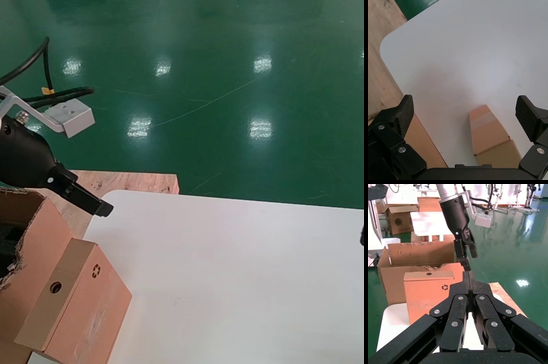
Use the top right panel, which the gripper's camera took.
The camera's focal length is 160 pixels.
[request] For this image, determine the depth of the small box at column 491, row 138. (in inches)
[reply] 8.7 inches
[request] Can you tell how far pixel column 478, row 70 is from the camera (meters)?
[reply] 0.428 meters
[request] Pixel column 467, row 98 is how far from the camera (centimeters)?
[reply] 44.1 centimeters
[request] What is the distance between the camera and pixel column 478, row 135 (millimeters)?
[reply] 251 millimeters
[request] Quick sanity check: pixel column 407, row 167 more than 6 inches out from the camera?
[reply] No
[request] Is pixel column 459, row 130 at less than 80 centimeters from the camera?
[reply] Yes
